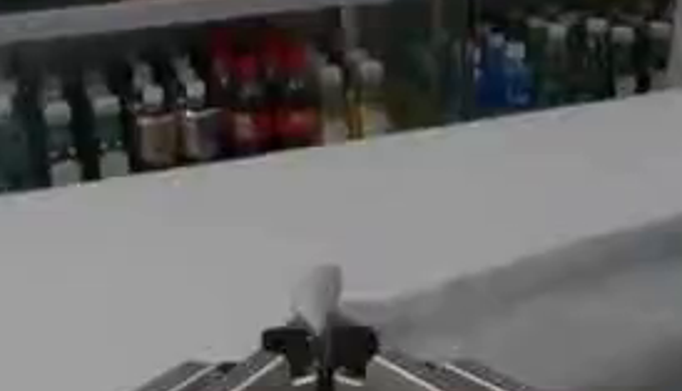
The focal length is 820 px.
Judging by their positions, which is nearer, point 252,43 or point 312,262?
point 312,262

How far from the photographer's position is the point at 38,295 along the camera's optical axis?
0.38 meters

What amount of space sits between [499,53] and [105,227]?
3.631 ft

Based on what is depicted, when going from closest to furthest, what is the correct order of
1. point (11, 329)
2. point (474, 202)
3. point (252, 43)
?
point (11, 329)
point (474, 202)
point (252, 43)

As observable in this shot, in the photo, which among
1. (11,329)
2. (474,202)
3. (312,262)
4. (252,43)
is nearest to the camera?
(11,329)

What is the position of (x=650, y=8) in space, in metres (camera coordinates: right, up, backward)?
(0.588, 0.359, -1.603)

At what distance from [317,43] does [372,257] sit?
110.4 cm

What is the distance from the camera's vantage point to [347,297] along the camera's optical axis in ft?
1.23

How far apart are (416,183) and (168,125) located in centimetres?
83.2

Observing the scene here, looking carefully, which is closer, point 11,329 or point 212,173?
point 11,329

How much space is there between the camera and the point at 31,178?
47.44 inches

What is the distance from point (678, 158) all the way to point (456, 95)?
31.58 inches

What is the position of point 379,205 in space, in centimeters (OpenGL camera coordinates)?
(2.0, -0.5, -45.3)

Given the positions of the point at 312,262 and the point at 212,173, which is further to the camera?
the point at 212,173

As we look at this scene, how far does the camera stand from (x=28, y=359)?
0.33m

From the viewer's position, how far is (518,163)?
501 millimetres

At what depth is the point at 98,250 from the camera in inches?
16.12

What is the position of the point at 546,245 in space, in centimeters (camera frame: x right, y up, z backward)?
(9.9, -2.4, -41.5)

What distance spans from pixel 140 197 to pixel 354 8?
107.0cm

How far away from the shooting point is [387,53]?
1.39 m

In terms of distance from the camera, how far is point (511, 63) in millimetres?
1411

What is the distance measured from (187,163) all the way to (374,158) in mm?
829

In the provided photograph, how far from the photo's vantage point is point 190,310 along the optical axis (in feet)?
1.19
